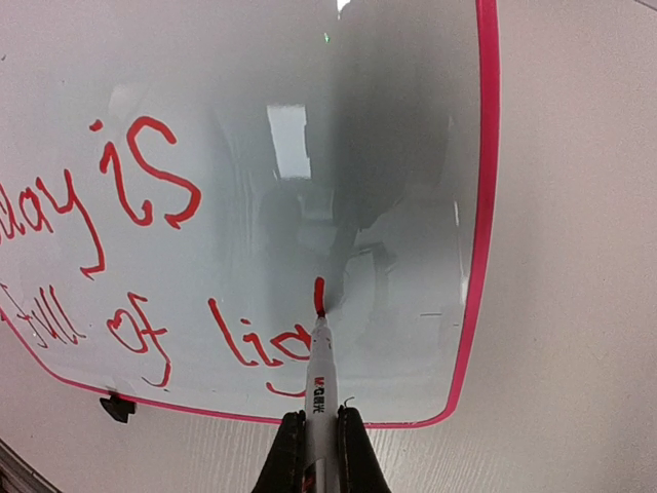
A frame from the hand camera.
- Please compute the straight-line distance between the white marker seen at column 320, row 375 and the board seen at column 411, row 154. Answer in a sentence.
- The 3D distance between the white marker seen at column 320, row 375 and the board seen at column 411, row 154 comes to 8 centimetres.
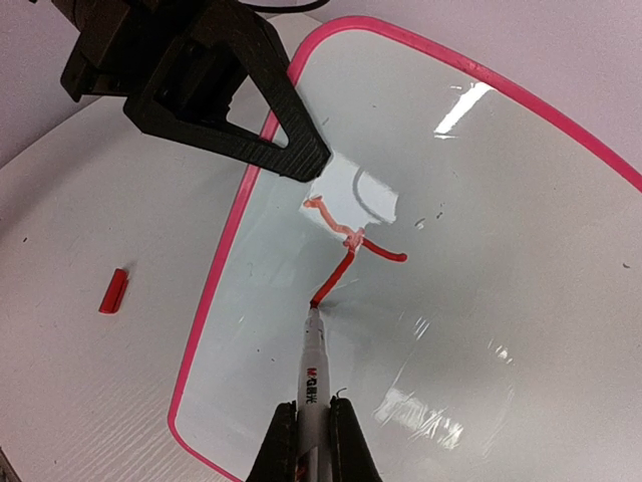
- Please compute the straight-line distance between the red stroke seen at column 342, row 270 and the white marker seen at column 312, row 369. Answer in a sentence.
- The 3D distance between the red stroke seen at column 342, row 270 and the white marker seen at column 312, row 369 comes to 5 centimetres.
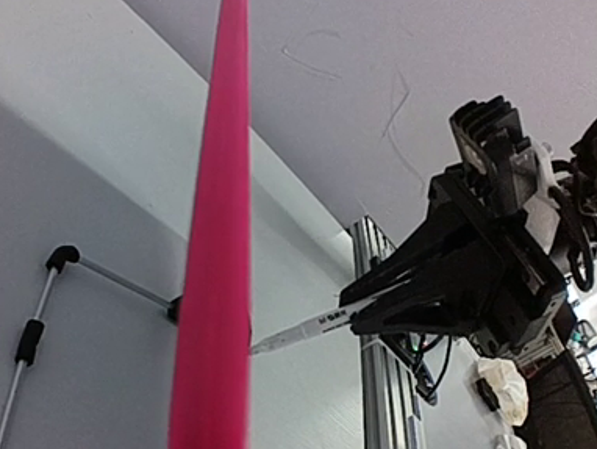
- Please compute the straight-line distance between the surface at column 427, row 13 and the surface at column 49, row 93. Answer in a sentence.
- The 3D distance between the surface at column 427, row 13 and the surface at column 49, row 93 comes to 54 centimetres.
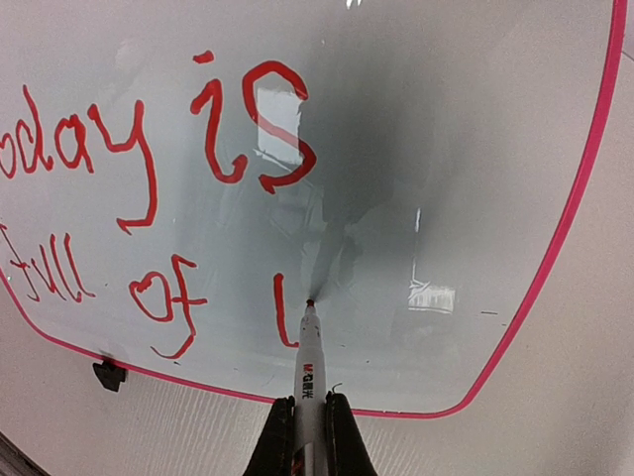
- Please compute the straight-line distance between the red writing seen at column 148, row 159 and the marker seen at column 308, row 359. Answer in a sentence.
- The 3D distance between the red writing seen at column 148, row 159 and the marker seen at column 308, row 359 comes to 10 centimetres.
